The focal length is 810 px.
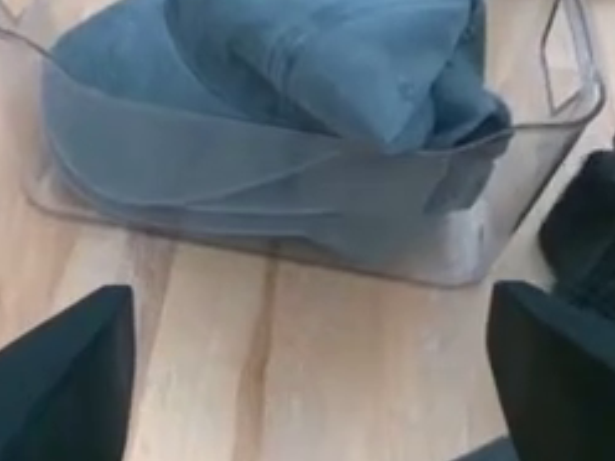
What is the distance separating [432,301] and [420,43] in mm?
130

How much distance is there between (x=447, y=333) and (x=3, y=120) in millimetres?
250

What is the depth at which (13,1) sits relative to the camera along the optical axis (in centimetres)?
34.4

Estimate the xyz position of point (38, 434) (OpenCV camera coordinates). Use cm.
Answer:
(-2.3, 1.8, 6.8)

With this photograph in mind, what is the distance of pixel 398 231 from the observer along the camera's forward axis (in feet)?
1.14

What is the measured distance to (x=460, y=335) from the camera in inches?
14.10

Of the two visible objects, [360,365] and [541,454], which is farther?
[360,365]

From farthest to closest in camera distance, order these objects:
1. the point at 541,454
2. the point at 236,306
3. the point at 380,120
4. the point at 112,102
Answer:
the point at 236,306
the point at 112,102
the point at 380,120
the point at 541,454

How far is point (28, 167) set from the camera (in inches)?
14.24

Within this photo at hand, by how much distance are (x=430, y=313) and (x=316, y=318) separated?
5.2cm

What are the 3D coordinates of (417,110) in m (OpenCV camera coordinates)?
(0.038, -0.042, 0.282)

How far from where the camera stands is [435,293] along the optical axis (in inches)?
14.66

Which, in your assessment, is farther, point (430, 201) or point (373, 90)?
point (430, 201)

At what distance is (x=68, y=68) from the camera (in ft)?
1.15

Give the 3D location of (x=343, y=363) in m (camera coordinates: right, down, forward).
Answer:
(0.014, 0.055, 0.339)

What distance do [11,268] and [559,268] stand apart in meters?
0.25

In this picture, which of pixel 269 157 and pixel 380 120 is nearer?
pixel 380 120

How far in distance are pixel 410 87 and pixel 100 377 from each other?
8.14 inches

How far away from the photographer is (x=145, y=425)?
1.005ft

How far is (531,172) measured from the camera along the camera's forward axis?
1.066ft

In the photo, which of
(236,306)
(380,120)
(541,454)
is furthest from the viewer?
(236,306)

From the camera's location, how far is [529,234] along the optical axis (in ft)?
1.33
